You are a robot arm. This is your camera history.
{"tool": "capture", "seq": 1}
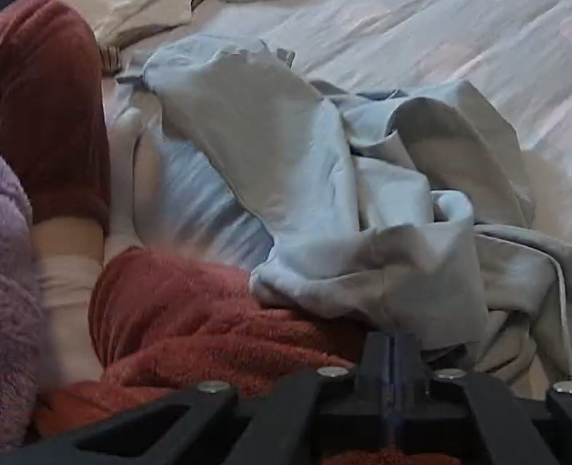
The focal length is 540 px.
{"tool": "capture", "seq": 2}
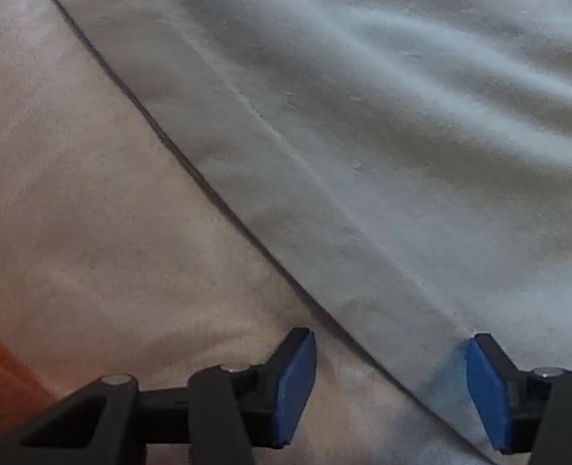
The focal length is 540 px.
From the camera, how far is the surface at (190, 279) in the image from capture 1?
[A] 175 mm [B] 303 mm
B
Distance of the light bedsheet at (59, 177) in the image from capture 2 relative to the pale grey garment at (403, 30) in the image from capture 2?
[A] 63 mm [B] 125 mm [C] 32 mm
B
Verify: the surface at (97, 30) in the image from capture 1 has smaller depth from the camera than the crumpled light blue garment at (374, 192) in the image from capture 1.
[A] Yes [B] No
B
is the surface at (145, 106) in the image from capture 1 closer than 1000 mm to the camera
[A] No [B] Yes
B
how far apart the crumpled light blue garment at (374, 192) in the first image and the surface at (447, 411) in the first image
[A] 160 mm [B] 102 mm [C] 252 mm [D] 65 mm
C
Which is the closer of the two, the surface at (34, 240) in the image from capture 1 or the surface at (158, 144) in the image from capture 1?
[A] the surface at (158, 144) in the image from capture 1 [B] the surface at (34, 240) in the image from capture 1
B
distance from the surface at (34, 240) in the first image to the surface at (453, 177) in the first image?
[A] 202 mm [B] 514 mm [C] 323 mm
C
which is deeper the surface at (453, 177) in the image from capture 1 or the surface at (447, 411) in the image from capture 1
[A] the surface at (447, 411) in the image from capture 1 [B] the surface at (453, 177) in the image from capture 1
B
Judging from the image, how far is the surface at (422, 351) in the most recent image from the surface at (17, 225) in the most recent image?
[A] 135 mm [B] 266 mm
A
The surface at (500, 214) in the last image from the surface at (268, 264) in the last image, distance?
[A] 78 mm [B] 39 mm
A
